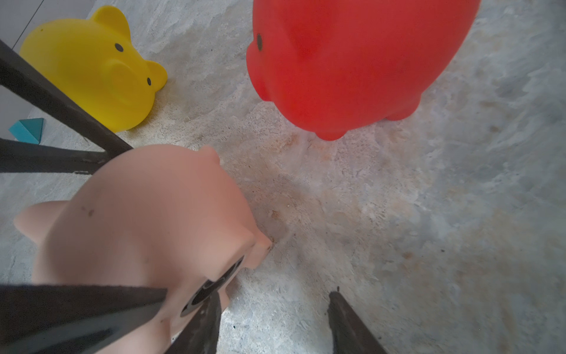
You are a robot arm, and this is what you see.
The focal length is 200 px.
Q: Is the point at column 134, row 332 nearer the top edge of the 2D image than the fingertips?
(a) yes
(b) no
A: (b) no
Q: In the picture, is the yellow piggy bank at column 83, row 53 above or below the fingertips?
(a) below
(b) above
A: (b) above
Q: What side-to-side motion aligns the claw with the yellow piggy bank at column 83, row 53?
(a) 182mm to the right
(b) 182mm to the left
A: (b) 182mm to the left
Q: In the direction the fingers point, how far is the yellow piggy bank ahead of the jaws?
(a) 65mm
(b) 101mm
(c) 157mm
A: (c) 157mm
